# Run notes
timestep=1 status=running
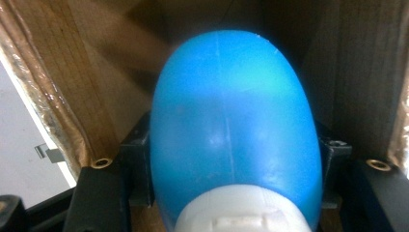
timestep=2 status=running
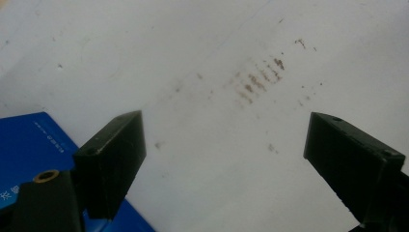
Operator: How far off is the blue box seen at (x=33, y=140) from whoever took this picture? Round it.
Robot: about 23 centimetres
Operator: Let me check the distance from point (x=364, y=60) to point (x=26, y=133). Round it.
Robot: about 39 centimetres
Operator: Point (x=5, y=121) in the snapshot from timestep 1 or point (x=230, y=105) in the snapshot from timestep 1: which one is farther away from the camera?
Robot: point (x=5, y=121) in the snapshot from timestep 1
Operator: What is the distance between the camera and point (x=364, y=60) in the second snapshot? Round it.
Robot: about 24 centimetres
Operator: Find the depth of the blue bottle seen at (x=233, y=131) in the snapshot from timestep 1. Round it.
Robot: about 6 centimetres
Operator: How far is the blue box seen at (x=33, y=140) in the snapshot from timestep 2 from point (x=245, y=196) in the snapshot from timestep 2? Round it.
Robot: about 26 centimetres
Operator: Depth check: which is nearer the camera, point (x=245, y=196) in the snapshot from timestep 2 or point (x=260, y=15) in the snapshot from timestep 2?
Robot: point (x=260, y=15) in the snapshot from timestep 2
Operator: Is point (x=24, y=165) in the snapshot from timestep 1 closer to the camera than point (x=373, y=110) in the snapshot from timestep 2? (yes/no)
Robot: no
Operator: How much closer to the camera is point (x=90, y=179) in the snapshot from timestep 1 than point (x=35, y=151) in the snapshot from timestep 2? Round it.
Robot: 16 centimetres
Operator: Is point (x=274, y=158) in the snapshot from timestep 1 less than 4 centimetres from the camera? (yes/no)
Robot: no
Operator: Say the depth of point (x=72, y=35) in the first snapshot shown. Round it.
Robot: about 7 centimetres
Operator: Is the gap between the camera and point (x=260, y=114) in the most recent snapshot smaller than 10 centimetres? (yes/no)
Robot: no
